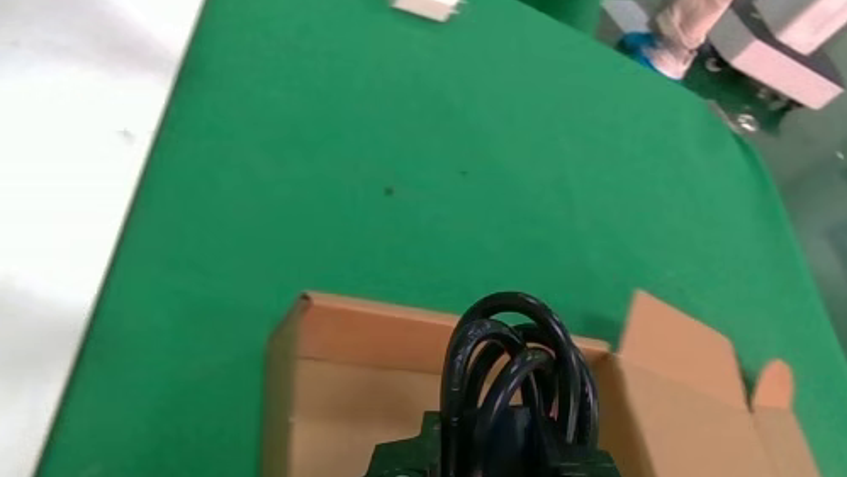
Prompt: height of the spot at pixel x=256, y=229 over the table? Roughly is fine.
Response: It's 0 inches up.

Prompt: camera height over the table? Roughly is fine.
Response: It's 12 inches up.

